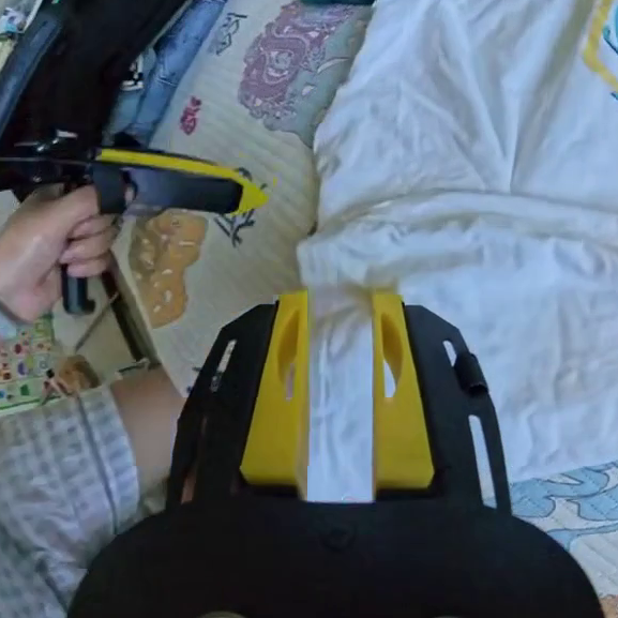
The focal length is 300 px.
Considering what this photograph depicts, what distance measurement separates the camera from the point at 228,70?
205mm

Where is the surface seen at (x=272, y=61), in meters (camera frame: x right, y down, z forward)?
(-0.031, -0.178, 0.174)

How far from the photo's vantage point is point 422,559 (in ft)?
0.126

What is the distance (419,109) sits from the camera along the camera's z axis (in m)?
0.124

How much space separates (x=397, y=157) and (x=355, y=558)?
15.4cm

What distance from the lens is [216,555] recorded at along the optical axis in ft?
0.138

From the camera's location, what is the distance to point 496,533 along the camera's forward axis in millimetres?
39

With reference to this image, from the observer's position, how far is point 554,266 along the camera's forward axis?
0.098 meters

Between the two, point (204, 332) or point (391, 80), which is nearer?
point (391, 80)

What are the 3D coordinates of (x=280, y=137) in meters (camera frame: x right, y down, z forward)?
(-0.021, -0.110, 0.177)

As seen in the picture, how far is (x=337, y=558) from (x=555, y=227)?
13.7cm

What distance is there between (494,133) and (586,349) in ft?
0.345

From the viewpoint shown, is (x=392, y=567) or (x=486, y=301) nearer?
(x=392, y=567)

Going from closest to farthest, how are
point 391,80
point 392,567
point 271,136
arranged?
point 392,567 → point 391,80 → point 271,136

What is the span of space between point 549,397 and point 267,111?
0.237 m

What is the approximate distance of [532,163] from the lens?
9.7 centimetres

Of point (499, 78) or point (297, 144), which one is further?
point (297, 144)

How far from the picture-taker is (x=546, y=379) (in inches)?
4.08

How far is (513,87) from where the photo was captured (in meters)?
0.094

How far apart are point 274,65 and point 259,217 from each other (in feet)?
0.375

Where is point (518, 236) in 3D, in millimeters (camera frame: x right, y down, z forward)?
(87, -31, 104)

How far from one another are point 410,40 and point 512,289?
14.3 centimetres

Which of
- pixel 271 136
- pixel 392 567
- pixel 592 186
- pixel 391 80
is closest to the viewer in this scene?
pixel 392 567
